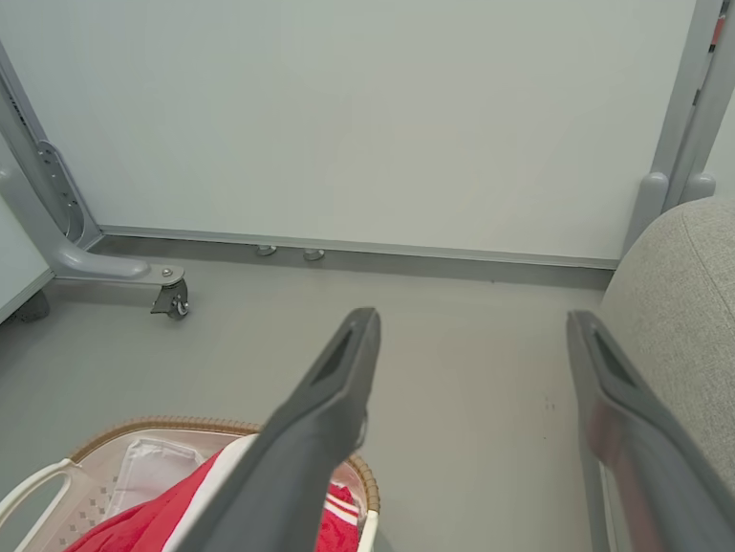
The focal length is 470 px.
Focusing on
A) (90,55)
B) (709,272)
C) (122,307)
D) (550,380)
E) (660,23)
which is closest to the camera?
(709,272)

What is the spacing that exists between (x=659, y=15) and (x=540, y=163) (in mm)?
228

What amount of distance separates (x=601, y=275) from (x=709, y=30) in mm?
420

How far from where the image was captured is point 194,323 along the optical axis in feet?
2.685

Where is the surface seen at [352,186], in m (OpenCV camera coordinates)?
(-0.020, -0.140, 0.754)

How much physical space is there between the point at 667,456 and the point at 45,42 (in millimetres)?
908

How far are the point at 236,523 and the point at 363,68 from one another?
65.2 centimetres

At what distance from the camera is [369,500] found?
0.387m

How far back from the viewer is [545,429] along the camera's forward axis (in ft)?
1.883

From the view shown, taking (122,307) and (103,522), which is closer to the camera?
(103,522)

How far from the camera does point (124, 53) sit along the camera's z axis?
0.715 m

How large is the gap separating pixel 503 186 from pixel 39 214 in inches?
27.28

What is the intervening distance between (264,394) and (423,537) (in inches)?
11.64

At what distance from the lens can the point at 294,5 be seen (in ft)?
2.012

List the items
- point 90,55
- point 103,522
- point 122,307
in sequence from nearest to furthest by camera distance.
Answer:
point 103,522
point 90,55
point 122,307

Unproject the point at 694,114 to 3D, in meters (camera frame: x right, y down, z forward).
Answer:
(0.433, -0.218, 0.557)

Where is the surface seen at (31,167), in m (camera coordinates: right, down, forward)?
(-0.522, -0.170, 0.832)

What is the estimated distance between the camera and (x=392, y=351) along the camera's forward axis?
714 mm

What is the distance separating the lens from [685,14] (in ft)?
1.623

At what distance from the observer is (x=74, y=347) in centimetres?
80.7

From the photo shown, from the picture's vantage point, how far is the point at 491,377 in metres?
0.651

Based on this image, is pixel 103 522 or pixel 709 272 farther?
pixel 103 522

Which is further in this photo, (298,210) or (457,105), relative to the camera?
(298,210)
